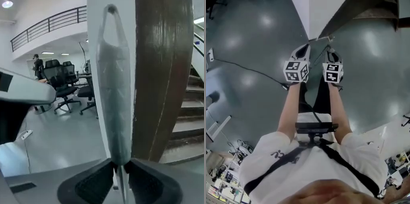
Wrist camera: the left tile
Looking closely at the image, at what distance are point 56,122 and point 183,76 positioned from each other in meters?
1.94

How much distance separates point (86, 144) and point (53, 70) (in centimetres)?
172.4

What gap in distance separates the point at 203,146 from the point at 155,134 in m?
1.10

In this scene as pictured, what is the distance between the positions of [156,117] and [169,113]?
0.04m

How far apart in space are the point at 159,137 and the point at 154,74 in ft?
0.70

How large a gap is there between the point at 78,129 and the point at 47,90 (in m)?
1.46

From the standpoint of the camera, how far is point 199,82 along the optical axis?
981 millimetres

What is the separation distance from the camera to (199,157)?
0.51 meters

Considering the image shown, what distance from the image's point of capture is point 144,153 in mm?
290

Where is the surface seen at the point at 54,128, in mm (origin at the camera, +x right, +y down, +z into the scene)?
(-875, 460, 1579)

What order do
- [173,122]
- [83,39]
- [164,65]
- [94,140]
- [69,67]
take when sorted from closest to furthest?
[164,65], [173,122], [94,140], [69,67], [83,39]

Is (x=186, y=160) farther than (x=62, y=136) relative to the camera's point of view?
No

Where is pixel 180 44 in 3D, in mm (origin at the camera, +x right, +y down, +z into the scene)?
(169, -143, 146)

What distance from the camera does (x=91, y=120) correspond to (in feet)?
5.19

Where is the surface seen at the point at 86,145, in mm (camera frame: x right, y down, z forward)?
(-229, 594, 1183)

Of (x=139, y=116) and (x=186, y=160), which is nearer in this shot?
(x=139, y=116)

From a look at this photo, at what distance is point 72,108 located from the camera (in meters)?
2.04

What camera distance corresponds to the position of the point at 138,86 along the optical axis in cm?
20.0

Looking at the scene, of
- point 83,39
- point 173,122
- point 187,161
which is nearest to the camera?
point 173,122

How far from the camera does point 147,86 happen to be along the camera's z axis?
0.20 m

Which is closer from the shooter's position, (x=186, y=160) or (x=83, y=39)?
(x=186, y=160)

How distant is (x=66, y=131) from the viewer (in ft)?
4.81

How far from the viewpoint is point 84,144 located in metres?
1.20
